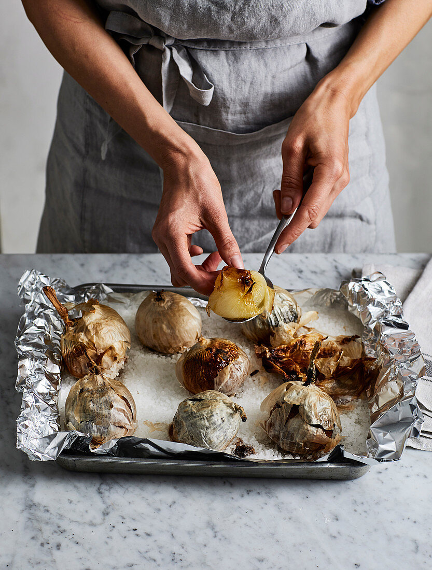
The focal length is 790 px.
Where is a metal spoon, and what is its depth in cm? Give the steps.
Pixel: (273, 242)
Opposite edges: (238, 323), (311, 168)
Span in the image = sqrt((311 - 238)^2 + (323 - 168)^2) = 171 px
Real span: about 20.5 cm
Depth = focal length * real span / span in the image = 790 * 20.5 / 171 = 94.7 cm
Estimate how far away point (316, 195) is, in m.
0.915
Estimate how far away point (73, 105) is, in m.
1.206
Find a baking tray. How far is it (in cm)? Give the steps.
Pixel: (199, 465)
Opposite edges: (60, 454), (359, 476)
Span in the image = sqrt((359 - 60)^2 + (476 - 454)^2) = 300 px
Real span: about 30.5 cm
Depth = focal length * real span / span in the image = 790 * 30.5 / 300 = 80.3 cm
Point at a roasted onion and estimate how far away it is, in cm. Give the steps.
Pixel: (302, 416)
Opposite edges: (308, 456), (315, 343)
Span in the image = sqrt((315 - 308)^2 + (456 - 343)^2) = 113 px
Real span: about 11.7 cm
Depth = focal length * real span / span in the image = 790 * 11.7 / 113 = 81.8 cm
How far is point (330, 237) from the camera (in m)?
1.226
